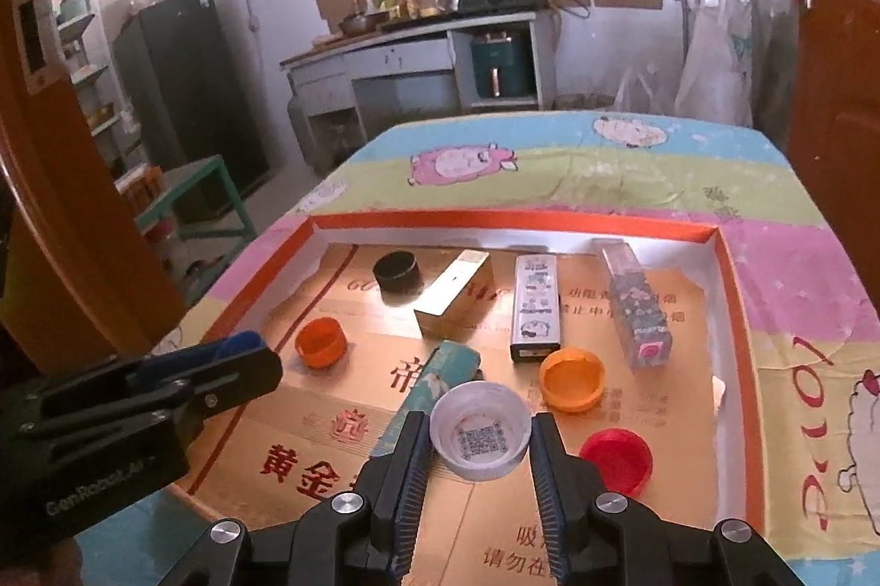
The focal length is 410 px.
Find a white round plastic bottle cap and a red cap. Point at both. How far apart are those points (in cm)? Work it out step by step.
White round plastic bottle cap: pixel (478, 425), depth ≈ 12.3 cm
Red cap: pixel (619, 455), depth ≈ 15.3 cm
Gap across the image ≈ 6.0 cm
Depth gap = 15.3 - 12.3 = 3.0 cm
Straight-line distance = √(gap across the image² + depth gap²) = √(6.0² + 3.0²) = 6.7 cm
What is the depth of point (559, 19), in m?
1.49
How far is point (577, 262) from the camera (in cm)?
25.6
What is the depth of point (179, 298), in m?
0.30
